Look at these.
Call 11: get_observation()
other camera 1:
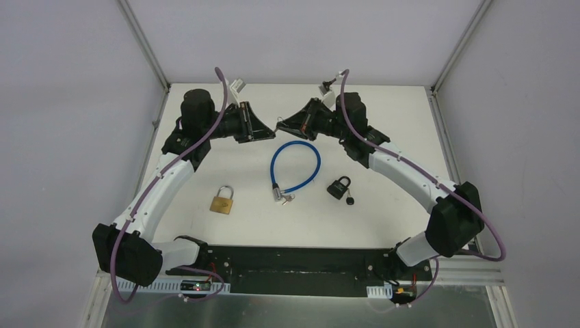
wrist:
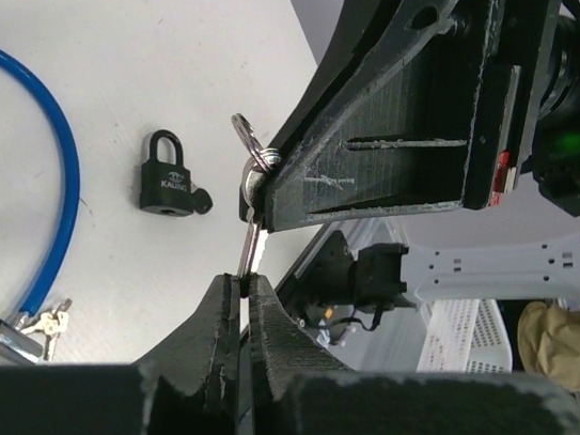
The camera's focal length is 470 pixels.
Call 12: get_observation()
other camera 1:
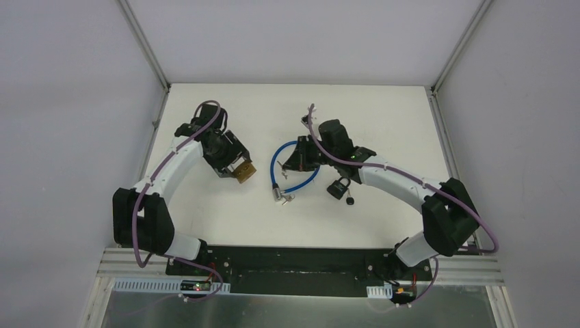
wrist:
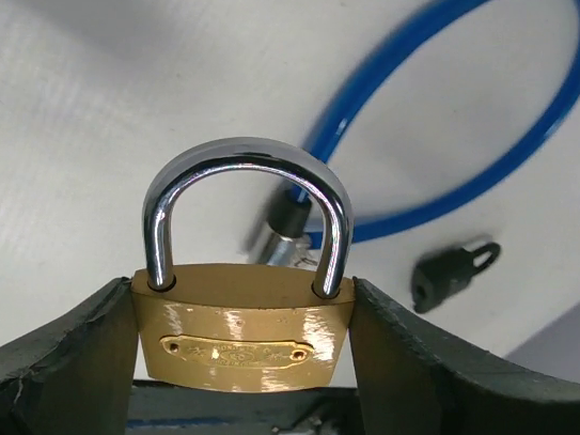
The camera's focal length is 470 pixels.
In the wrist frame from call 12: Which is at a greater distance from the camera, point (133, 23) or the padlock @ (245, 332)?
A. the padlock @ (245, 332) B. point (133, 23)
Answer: B. point (133, 23)
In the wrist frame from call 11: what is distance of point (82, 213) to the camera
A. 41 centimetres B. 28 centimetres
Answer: A. 41 centimetres
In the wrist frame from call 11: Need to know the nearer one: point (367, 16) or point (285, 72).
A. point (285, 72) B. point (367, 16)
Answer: B. point (367, 16)
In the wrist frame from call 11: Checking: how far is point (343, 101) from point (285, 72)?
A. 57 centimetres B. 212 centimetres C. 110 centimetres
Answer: A. 57 centimetres
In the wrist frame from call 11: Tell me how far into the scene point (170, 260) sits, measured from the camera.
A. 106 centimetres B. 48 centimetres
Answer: B. 48 centimetres
